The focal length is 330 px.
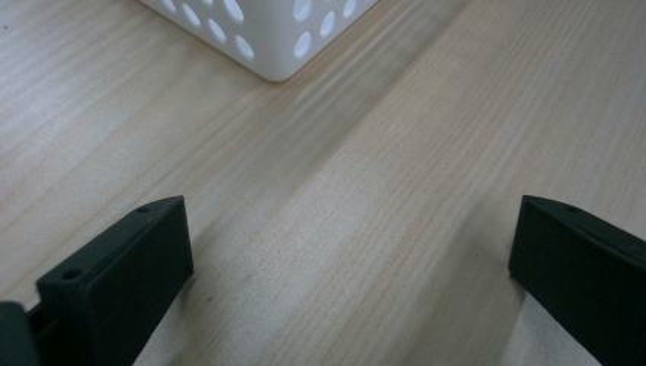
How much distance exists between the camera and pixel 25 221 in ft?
0.345

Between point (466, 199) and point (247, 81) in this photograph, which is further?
point (247, 81)

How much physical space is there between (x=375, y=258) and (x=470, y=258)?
0.029 meters

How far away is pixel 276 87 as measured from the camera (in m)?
0.130

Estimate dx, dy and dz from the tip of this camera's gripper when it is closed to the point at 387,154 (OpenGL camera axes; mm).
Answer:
(13, 17, -3)

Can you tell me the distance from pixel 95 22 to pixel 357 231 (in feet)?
0.490

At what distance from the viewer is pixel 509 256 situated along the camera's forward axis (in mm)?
100

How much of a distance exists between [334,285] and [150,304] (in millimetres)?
49

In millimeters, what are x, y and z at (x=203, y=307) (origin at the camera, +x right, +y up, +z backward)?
(-34, -35, -94)

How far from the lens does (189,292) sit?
9.6cm

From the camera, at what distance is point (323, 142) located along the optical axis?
0.390 feet

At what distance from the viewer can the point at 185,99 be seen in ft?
0.419

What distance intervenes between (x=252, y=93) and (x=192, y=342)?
0.088 meters

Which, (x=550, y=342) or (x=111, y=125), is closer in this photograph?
(x=550, y=342)

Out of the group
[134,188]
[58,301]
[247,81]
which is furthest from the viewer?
[247,81]

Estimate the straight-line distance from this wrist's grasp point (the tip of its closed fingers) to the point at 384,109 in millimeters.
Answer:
40

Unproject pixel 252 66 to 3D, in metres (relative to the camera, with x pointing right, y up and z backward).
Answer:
(-0.027, 0.045, -0.126)

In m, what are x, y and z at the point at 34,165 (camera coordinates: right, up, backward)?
(-0.101, 0.006, -0.115)

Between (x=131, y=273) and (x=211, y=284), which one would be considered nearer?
(x=131, y=273)

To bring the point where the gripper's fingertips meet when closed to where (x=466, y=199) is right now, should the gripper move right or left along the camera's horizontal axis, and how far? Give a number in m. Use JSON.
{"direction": "right", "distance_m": 0.038}

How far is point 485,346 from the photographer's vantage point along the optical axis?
0.293ft

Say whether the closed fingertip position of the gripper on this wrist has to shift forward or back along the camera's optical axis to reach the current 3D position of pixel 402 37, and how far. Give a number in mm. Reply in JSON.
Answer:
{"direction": "forward", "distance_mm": 30}

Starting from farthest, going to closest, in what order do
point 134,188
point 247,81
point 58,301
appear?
point 247,81
point 134,188
point 58,301

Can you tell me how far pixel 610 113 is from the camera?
12.5cm

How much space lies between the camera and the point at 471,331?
91 mm

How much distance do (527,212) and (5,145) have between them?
0.169m

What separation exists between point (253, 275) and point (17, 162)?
9.5 centimetres
